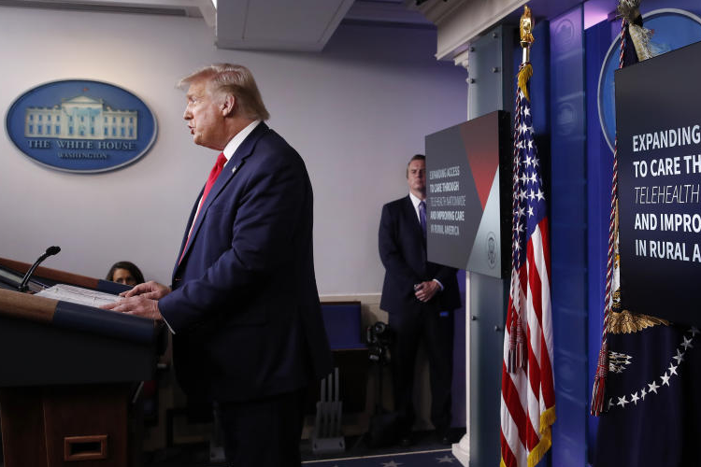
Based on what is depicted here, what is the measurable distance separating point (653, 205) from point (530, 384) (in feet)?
3.54

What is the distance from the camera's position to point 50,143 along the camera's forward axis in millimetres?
4120

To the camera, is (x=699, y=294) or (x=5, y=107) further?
(x=5, y=107)

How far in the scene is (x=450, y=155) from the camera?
9.97ft

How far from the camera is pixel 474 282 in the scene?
320 cm

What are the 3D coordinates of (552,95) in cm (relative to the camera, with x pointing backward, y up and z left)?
(-272, 58, -85)

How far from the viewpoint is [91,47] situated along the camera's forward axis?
13.7ft

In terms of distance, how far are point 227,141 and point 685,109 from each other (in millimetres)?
1299

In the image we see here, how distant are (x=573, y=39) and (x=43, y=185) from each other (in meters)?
3.22

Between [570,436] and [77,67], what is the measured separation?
3537 millimetres

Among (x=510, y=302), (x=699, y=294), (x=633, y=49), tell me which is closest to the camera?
(x=699, y=294)

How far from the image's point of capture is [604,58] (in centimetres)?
242

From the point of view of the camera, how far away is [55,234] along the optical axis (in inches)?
163

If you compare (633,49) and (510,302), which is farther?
(510,302)

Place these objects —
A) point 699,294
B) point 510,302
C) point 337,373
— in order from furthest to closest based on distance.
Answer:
point 337,373
point 510,302
point 699,294

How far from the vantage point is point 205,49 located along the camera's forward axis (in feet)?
14.1

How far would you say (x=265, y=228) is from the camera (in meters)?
1.78

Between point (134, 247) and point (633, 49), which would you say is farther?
point (134, 247)

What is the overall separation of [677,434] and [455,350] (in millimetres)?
2984

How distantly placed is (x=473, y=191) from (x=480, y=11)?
0.86 metres

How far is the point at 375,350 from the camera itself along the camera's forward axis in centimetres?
407

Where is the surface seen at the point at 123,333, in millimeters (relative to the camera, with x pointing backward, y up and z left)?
(-1365, -205, 462)

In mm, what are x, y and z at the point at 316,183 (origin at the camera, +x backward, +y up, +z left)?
(-4423, 338, 228)
